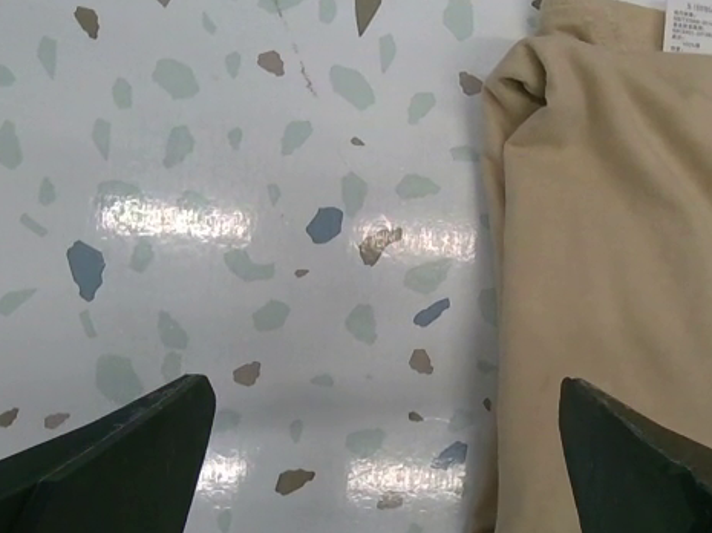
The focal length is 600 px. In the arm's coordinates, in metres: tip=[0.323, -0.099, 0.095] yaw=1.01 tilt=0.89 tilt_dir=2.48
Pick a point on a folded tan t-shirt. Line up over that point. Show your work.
Folded tan t-shirt: pixel (698, 258)
Where the gripper would land: (365, 364)
Gap right in the picture ≈ 0.127 m
Gap up in the picture ≈ 0.042 m
Picture right, in the arm's axes = (cos(yaw), sin(yaw)) = (cos(1.01), sin(1.01)) = (0.532, 0.847)
Picture up, in the arm's axes = (-sin(yaw), cos(yaw)) = (-0.847, 0.532)
Move = gap right × picture right + gap up × picture up = 0.127 × (0.532, 0.847) + 0.042 × (-0.847, 0.532) = (0.032, 0.130) m
Target = tip + move = (0.323, -0.099) + (0.032, 0.130) = (0.355, 0.031) m
Length of the move = √(0.032² + 0.130²) = 0.134 m
Lined up before the move (within 0.02 m)? 0.134 ≥ 0.02, so no
